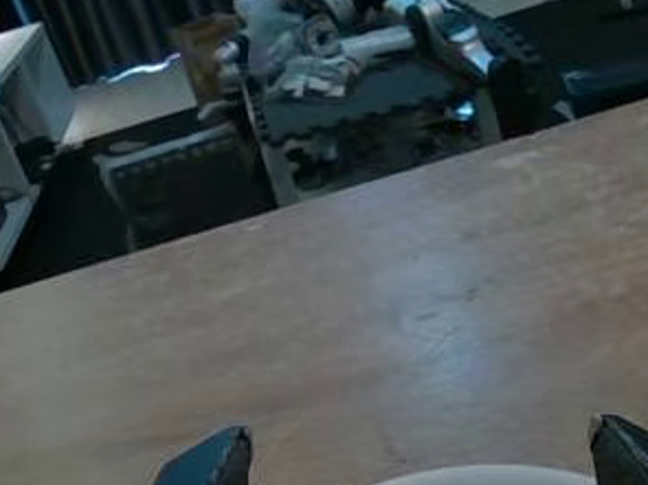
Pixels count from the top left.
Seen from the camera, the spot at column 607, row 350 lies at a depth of 0.351m.
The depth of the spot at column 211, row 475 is 0.091m.
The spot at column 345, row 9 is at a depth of 2.050m.
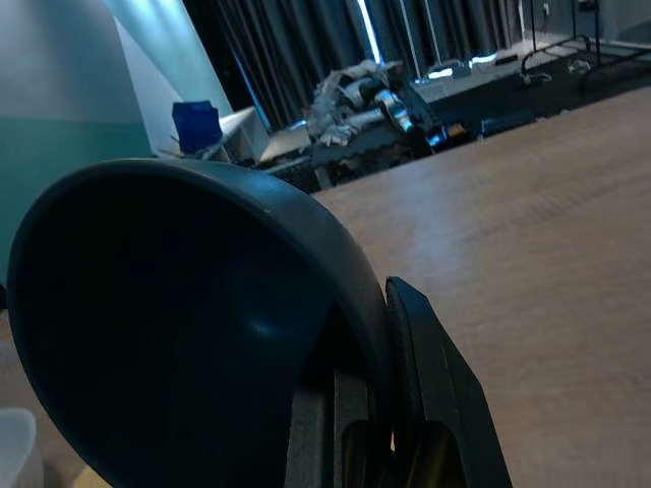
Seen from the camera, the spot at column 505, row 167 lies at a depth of 0.394m.
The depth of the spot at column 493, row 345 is 0.228m.
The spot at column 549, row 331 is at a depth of 0.221m.
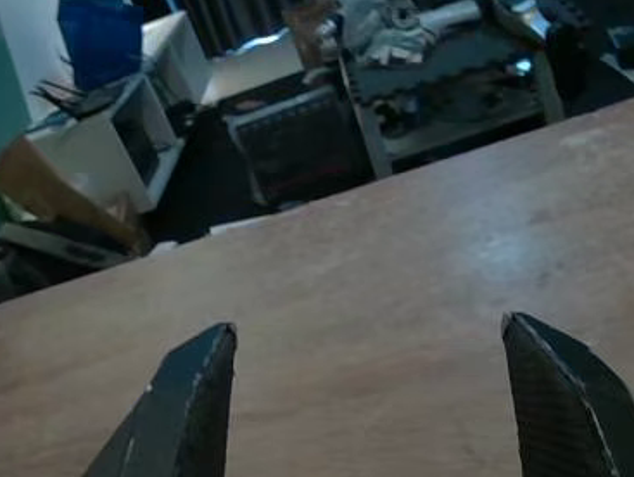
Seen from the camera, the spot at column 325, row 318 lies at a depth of 0.387m.
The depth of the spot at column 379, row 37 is 1.736m.
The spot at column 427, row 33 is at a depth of 1.683m.
